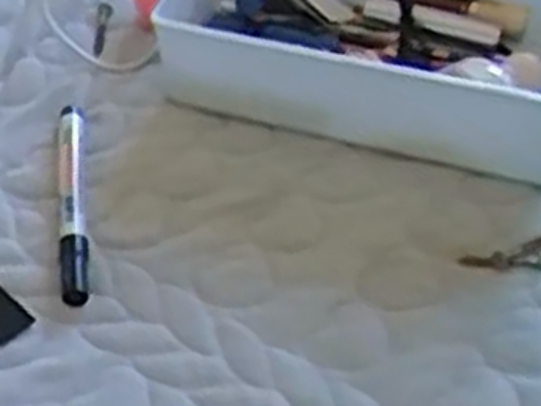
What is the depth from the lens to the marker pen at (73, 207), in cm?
59.6
